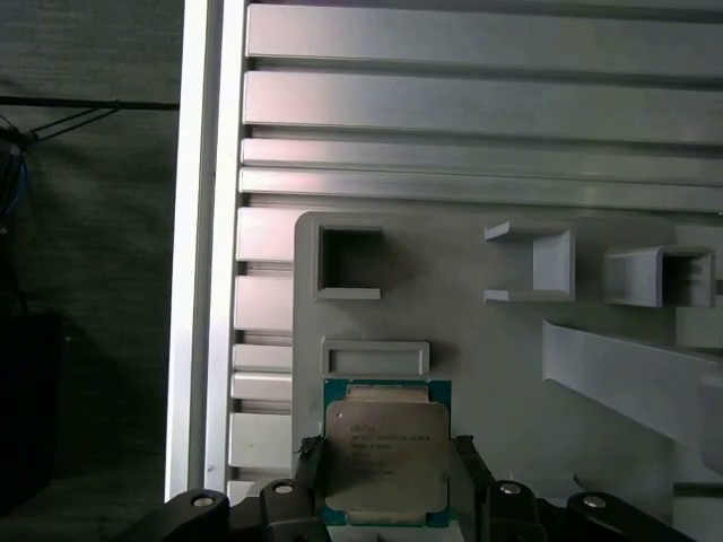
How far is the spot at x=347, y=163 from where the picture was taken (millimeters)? 259 mm
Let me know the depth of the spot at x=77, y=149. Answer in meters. 1.096 m
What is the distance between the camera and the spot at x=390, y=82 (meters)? 0.258 m
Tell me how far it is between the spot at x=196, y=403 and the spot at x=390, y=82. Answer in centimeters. 21.7 cm
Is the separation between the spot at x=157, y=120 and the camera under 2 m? Yes
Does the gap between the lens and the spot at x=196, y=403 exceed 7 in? Yes
